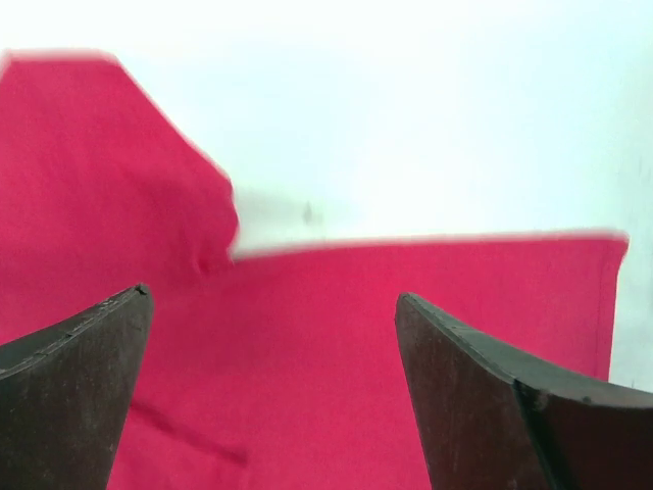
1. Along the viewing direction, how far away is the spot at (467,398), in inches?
Around 3.6 inches.
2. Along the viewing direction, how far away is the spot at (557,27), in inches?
Around 15.6 inches.
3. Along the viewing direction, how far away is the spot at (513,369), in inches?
Around 3.4 inches.
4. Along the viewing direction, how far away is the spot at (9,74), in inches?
Around 8.9 inches.
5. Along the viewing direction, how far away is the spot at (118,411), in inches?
Around 4.7 inches.
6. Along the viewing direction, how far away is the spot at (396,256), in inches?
Around 13.5 inches.
